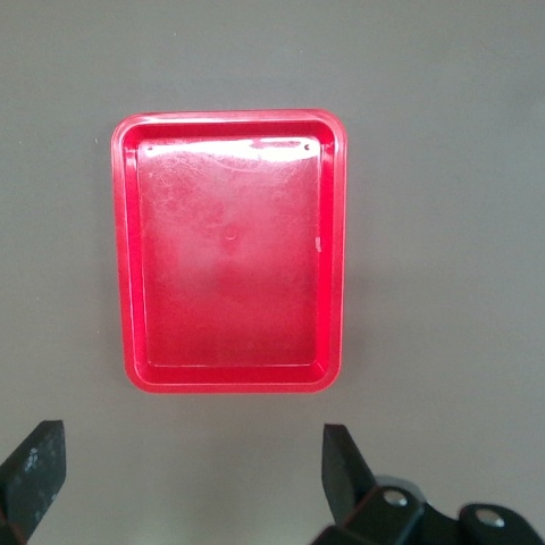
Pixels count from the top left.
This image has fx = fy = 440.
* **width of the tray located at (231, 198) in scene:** 26.6 centimetres.
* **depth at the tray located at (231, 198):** 52.8 centimetres.
